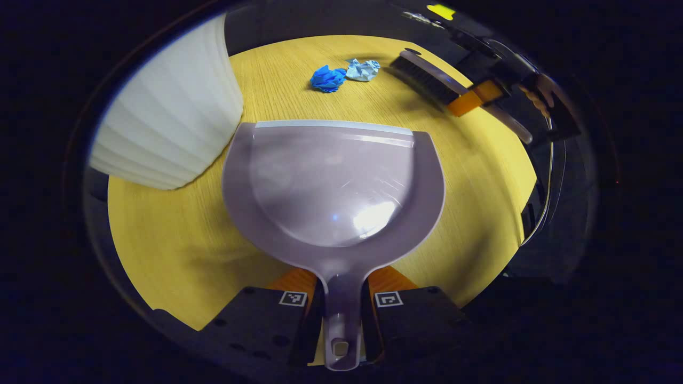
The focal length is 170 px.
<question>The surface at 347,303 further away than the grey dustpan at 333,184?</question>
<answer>nope</answer>
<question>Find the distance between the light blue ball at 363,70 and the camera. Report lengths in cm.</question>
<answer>The light blue ball at 363,70 sits about 19.3 cm away.</answer>
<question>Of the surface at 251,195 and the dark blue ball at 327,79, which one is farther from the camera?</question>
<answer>That would be the dark blue ball at 327,79.</answer>
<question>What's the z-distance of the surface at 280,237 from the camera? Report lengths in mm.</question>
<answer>Around 136 mm.</answer>
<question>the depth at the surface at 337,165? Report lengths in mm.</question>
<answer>About 163 mm.</answer>
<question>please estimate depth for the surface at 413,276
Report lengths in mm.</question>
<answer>Estimated at 180 mm.</answer>
